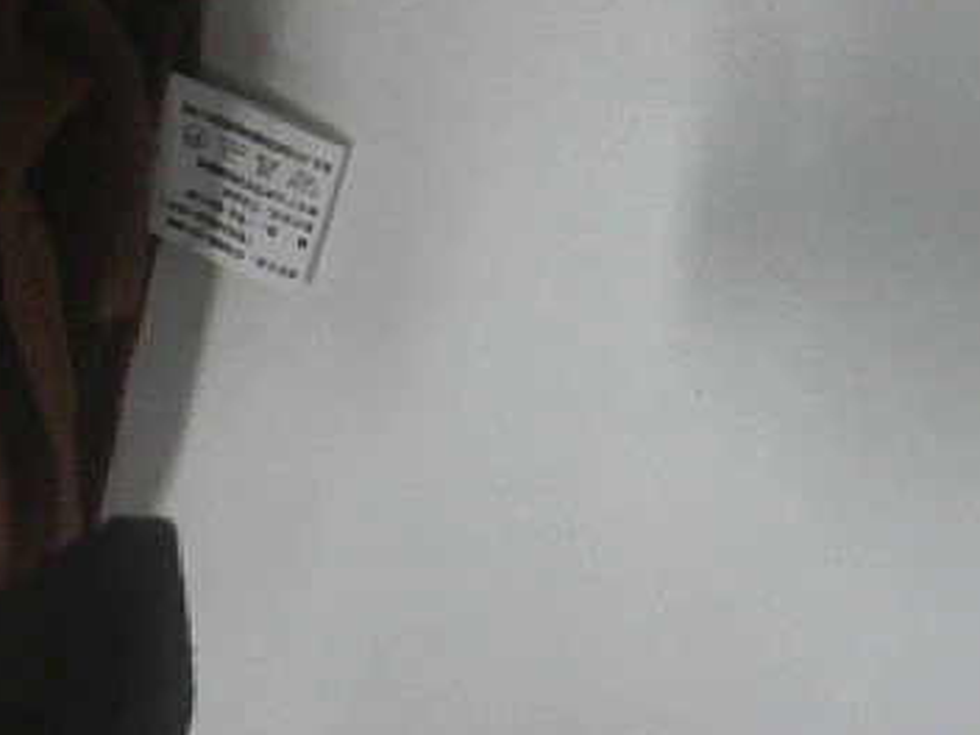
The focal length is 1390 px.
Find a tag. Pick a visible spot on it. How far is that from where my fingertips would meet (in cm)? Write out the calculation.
Where the fingertips would meet: pixel (671, 614), depth ≈ 12.0 cm
Tag: pixel (243, 182), depth ≈ 21.2 cm
Forward = object depth - fingertip depth = 21.2 - 12.0 = 9.2 cm
Right of the fingertips ≈ -6.5 cm
Down from the fingertips ≈ -4.2 cm
Distance = √(forward² + right² + down²) = √(9.2² + (-6.5)² + (-4.2)²) = 12.0 cm
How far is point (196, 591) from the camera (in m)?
0.24
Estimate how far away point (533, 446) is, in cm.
21.4
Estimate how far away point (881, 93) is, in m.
0.18
